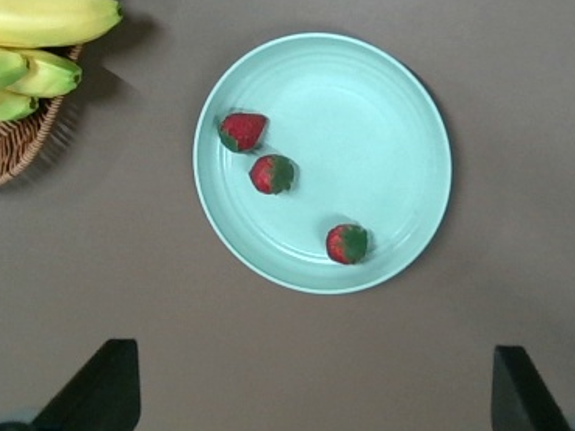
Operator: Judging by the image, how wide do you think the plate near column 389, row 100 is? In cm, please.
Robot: Approximately 19.9 centimeters.
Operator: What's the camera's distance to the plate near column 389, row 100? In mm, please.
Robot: It's about 455 millimeters away.
